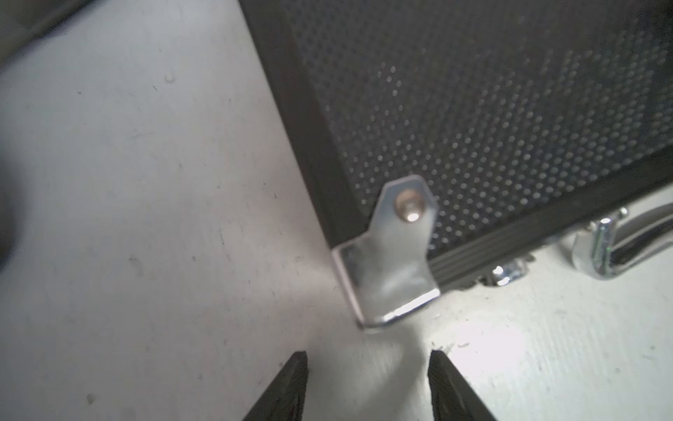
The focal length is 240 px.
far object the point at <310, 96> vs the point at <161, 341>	The point at <161, 341>
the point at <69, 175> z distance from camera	9.7 centimetres
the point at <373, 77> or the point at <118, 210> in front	The point at <373, 77>
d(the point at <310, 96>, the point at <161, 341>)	10.4 centimetres
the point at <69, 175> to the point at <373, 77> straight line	12.8 centimetres
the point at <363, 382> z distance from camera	9.5 centimetres
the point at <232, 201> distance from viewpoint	10.2 centimetres
